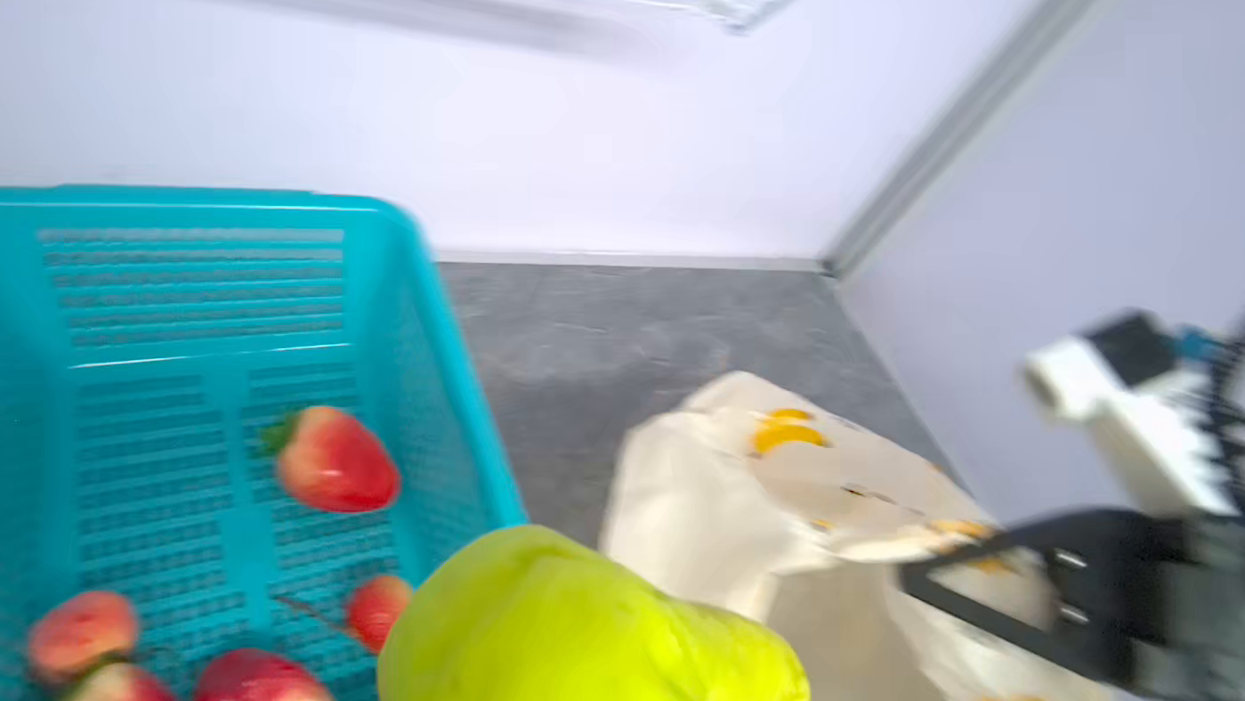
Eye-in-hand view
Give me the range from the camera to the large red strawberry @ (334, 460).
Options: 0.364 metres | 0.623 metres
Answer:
0.364 metres
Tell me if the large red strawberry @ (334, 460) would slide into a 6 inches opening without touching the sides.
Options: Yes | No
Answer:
Yes
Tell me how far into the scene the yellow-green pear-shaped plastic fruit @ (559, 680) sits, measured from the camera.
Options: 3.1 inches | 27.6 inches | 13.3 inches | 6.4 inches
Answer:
3.1 inches
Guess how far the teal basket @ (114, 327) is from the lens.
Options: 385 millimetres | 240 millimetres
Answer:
385 millimetres
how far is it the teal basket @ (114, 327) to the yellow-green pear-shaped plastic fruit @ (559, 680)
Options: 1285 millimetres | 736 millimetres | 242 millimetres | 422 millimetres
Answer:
422 millimetres
